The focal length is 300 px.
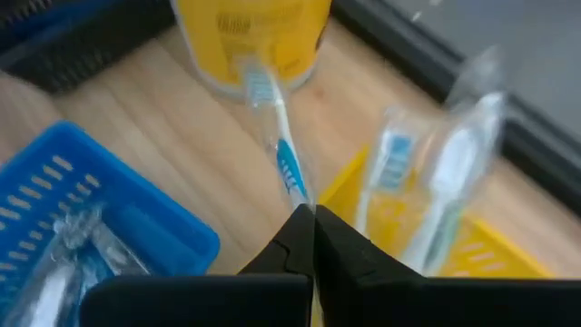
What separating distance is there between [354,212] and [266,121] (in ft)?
0.35

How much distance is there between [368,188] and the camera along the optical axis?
14.6 centimetres

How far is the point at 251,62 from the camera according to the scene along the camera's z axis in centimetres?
18.9

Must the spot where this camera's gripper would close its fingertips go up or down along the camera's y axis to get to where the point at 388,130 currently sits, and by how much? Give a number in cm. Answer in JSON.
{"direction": "up", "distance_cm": 3.6}

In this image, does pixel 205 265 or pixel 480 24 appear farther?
pixel 480 24

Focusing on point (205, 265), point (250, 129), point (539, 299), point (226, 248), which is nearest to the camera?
point (539, 299)

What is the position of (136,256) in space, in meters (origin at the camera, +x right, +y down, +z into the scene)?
(-0.093, 0.056, 0.180)

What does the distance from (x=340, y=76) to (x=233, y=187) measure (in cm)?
12.7

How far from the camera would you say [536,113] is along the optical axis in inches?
9.26

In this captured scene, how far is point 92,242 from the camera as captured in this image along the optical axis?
0.18 meters

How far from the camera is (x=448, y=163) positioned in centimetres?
12.8

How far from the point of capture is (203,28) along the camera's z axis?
6.66 inches

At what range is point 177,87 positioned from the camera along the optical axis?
234mm

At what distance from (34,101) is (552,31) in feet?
1.48

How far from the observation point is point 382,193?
14.4 centimetres

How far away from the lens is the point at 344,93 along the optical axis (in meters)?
0.24

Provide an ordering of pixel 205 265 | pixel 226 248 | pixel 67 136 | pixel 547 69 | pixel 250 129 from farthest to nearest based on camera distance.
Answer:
pixel 547 69, pixel 250 129, pixel 226 248, pixel 67 136, pixel 205 265

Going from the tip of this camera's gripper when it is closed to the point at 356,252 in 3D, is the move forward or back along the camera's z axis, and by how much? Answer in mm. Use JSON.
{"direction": "back", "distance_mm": 40}

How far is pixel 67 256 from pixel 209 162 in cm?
10.1

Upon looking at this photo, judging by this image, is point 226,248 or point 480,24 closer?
point 226,248

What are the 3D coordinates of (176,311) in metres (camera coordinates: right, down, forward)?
(-0.013, 0.017, 0.034)

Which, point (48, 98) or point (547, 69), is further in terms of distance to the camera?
point (547, 69)

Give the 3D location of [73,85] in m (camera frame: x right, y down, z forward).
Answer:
(-0.165, -0.061, 0.224)

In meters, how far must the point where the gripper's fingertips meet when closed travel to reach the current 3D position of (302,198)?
0.02

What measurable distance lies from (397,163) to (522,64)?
21.4 centimetres

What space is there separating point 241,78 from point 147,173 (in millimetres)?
94

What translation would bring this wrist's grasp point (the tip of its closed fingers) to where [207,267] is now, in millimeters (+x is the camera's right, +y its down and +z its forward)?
(-47, 28, 25)
